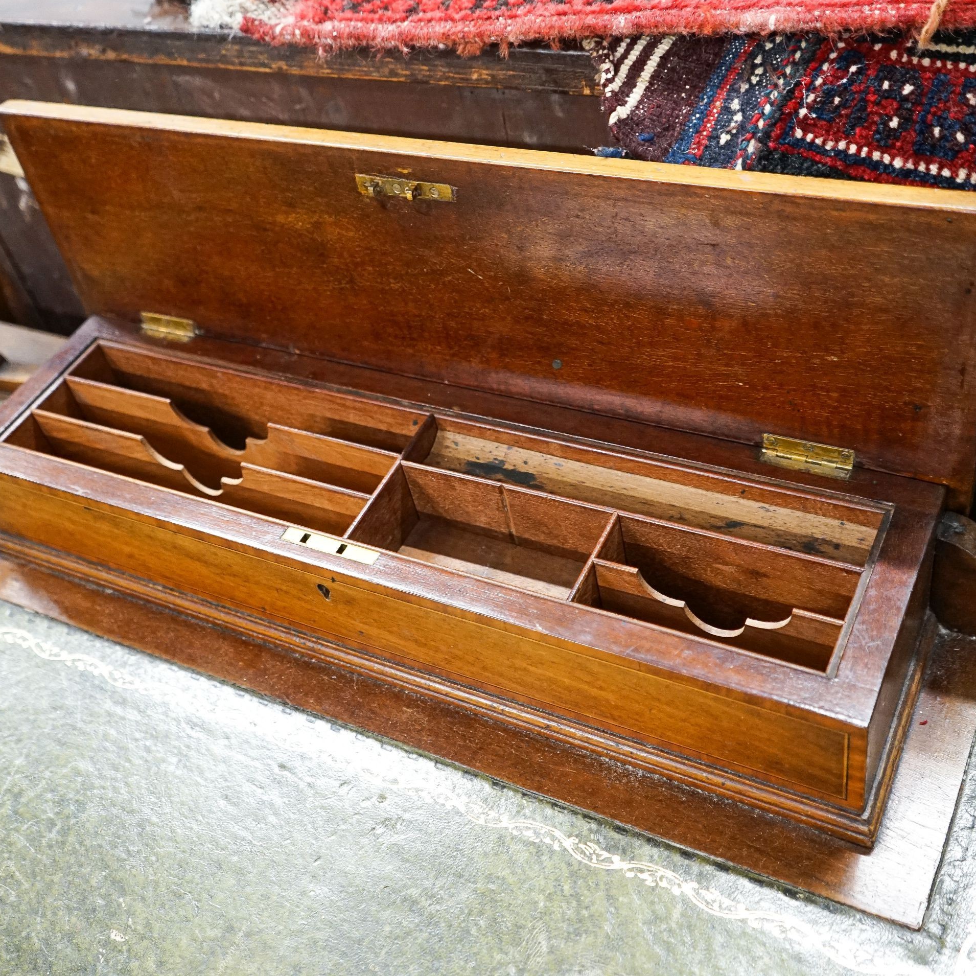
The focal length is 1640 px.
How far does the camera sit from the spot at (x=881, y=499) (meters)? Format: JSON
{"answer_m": 0.876}
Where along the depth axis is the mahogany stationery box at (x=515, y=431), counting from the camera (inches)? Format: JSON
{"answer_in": 37.8}
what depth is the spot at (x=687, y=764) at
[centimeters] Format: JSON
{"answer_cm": 88.6}
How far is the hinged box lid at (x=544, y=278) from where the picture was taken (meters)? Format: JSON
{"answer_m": 0.905}
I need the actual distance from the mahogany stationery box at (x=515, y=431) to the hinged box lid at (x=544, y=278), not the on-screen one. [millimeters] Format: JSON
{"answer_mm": 100}
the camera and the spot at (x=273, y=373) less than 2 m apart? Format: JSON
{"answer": true}
